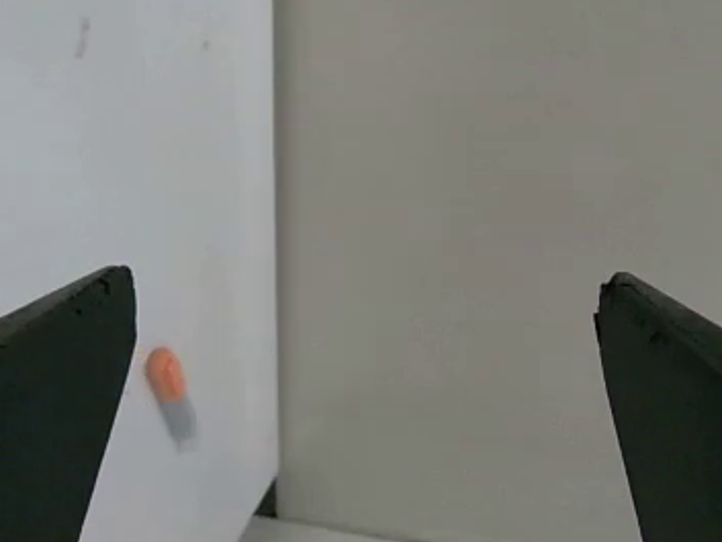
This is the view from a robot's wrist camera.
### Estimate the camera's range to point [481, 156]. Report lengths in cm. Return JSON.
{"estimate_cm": 76.8}

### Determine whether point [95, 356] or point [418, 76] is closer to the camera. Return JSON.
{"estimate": "point [95, 356]"}

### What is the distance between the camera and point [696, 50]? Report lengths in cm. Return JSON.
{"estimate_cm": 67.2}

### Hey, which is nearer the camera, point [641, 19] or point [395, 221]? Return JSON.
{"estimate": "point [641, 19]"}

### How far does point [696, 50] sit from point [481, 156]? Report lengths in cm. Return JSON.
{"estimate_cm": 21.6}

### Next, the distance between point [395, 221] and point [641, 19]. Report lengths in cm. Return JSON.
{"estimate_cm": 30.7}

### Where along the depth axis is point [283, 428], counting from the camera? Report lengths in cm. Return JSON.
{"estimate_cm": 96.5}

